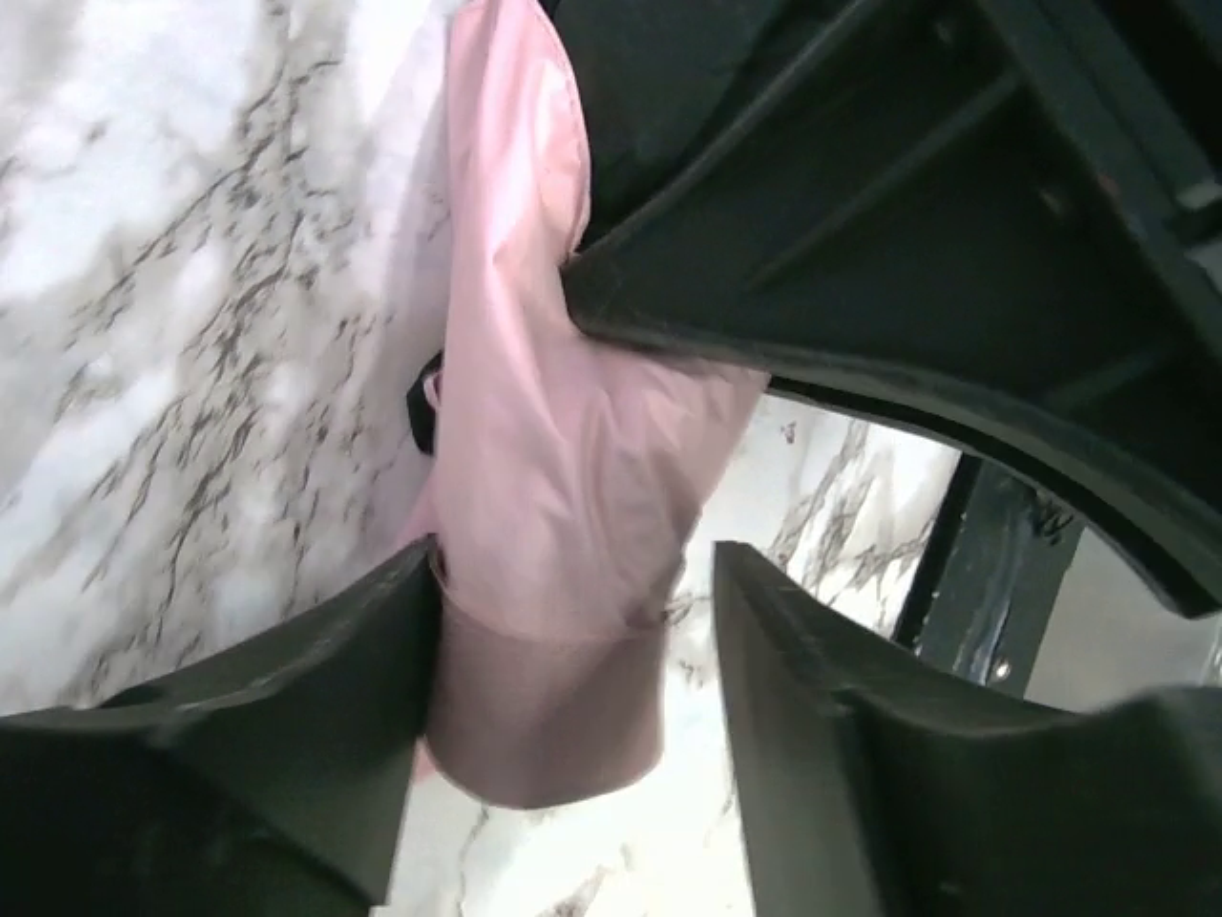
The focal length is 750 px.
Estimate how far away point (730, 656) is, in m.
0.129
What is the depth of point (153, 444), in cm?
12.8
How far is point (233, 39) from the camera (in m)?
0.127
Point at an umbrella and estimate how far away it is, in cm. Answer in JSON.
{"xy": [556, 423], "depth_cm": 12.3}
